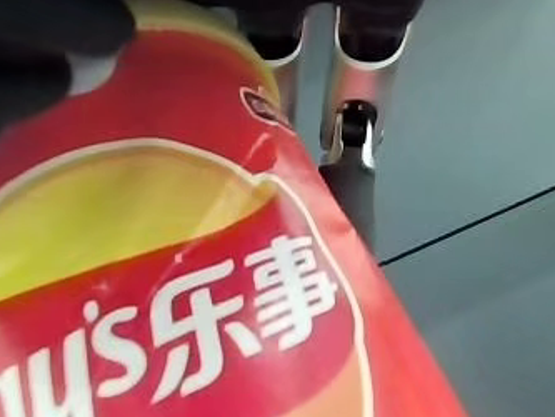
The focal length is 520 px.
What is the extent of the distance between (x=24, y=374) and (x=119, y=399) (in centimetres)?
1.3

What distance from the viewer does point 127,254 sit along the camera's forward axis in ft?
0.226

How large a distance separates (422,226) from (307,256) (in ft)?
0.636

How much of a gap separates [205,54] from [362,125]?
0.060 m

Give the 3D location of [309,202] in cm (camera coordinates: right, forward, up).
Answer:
(0.5, 7.6, 0.1)

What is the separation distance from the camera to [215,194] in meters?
0.072

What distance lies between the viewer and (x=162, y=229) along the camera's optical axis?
7.0 centimetres

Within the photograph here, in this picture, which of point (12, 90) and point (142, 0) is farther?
point (142, 0)

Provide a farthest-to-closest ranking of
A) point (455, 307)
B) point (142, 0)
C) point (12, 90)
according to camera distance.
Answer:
point (455, 307)
point (142, 0)
point (12, 90)

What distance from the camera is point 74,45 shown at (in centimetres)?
5.9

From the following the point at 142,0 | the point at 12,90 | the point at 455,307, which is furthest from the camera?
the point at 455,307

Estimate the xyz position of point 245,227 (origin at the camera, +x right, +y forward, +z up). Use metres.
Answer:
(-0.004, 0.070, -0.003)

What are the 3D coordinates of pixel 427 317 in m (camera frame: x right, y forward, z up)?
(0.067, 0.241, -0.049)

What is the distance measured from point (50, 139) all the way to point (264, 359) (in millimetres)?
42

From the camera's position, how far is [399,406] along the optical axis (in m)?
0.073

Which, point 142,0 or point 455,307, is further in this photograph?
point 455,307

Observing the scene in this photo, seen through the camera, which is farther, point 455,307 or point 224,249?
point 455,307

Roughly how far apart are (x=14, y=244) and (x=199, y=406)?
0.032m

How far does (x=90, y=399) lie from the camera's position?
6.3cm

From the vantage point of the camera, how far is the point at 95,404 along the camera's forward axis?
6.2 centimetres

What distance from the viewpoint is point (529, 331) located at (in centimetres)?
23.8

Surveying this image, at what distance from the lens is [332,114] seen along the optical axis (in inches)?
5.20
